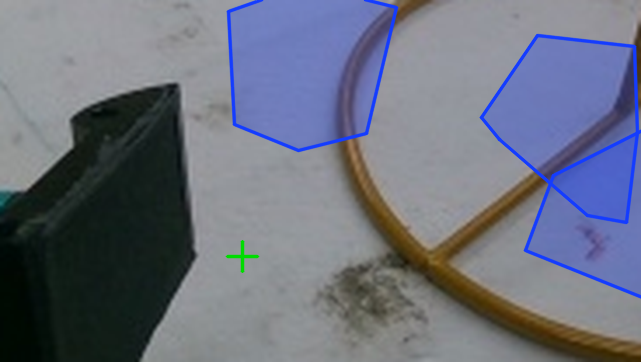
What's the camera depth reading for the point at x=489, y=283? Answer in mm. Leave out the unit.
170
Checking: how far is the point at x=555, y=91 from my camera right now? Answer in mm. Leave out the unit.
216
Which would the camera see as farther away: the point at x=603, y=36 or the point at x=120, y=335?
point at x=603, y=36
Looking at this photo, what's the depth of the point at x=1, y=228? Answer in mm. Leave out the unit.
69
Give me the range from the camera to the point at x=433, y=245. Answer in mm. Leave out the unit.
179
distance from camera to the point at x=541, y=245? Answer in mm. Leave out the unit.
177
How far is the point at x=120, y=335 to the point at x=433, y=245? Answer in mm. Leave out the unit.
105
